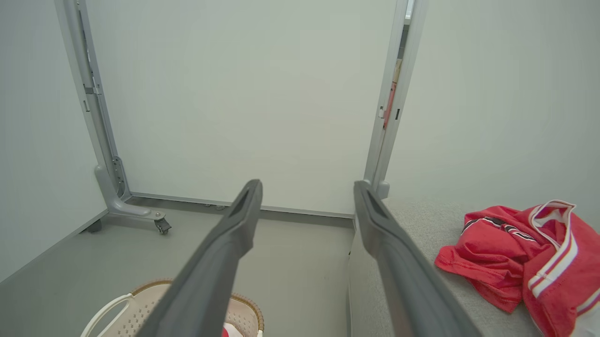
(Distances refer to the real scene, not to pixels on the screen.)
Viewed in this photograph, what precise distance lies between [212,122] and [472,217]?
0.776 meters

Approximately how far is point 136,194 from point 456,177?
4.119ft

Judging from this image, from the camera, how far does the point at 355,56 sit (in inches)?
27.48

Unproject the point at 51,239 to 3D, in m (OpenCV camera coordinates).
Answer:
(-0.721, 0.209, 0.636)

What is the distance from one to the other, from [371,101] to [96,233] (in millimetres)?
1090

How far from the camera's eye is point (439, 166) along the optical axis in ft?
2.623

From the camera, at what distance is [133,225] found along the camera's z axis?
881 mm

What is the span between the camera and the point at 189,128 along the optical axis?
82.5 cm

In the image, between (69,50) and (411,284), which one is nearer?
(411,284)

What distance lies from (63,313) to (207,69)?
2.593 ft

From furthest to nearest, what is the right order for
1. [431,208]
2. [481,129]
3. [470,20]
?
[481,129]
[470,20]
[431,208]

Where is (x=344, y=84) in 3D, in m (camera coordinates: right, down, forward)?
(0.148, -0.266, 0.731)

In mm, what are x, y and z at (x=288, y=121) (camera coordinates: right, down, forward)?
(-33, -158, 789)

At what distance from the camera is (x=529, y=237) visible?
28.4cm

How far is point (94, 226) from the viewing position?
82.3 cm

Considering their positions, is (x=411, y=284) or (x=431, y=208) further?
(x=431, y=208)

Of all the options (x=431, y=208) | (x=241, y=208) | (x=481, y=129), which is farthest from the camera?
(x=481, y=129)

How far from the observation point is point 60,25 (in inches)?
23.35

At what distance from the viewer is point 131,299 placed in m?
0.459

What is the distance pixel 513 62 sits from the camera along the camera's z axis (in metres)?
0.651

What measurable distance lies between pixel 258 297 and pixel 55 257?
0.692 m

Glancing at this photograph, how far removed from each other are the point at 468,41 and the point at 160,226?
1167 mm
